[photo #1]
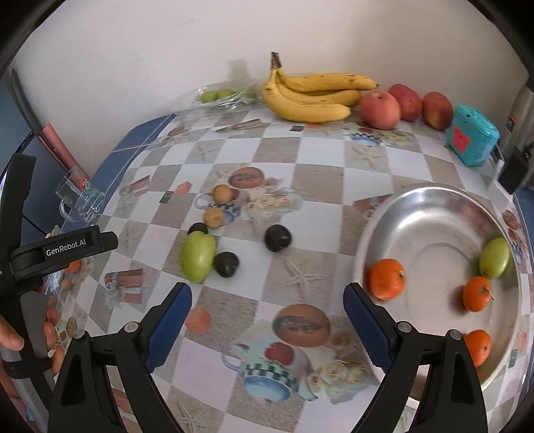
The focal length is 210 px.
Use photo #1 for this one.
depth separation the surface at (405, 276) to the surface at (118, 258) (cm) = 9.4
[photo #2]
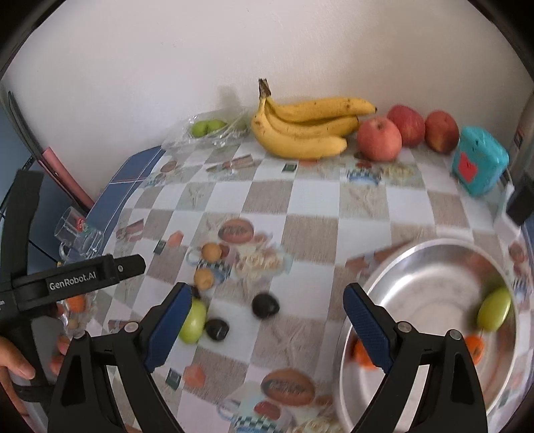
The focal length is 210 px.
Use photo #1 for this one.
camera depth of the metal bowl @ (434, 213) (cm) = 17.9
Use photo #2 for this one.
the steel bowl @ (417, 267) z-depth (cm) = 16.7
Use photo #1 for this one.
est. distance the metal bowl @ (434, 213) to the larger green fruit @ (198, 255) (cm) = 26.7
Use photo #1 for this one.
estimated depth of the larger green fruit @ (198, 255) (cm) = 19.0
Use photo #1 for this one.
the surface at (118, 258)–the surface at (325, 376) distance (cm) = 31.7
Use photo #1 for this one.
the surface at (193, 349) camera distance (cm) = 17.1
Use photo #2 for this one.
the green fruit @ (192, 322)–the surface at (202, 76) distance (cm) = 47.7
